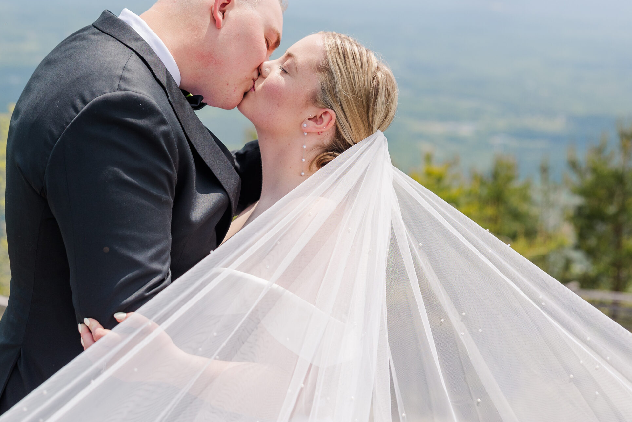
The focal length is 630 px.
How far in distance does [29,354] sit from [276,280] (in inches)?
30.7

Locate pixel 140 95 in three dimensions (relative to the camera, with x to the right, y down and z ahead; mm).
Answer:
(-461, -304, 1624)

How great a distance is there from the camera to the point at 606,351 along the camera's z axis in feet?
6.78

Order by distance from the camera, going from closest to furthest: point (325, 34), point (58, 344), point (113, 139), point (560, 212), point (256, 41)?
point (113, 139)
point (58, 344)
point (256, 41)
point (325, 34)
point (560, 212)

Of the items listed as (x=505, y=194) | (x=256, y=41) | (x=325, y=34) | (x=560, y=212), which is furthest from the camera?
(x=560, y=212)

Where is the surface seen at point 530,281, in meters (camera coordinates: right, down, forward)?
(0.72, 0.24, 2.15)

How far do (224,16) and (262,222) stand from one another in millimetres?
738

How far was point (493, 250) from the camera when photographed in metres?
2.22

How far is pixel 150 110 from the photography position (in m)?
1.64

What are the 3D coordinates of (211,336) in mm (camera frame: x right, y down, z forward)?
(-286, 343, 1695)

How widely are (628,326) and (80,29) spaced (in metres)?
14.1

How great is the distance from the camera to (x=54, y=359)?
6.04 feet

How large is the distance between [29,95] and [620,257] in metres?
22.1

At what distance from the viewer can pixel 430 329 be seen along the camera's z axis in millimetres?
2023

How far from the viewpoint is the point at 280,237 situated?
1.99m

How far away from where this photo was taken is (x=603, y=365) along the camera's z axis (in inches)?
80.3

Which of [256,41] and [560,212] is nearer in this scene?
[256,41]

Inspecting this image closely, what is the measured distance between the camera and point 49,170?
1.55 meters

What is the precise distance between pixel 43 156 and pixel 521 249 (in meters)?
15.9

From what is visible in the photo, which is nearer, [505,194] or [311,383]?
[311,383]

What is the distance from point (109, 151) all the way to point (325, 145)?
1266 mm

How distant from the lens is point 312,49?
2.57 m

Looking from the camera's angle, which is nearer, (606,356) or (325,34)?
(606,356)
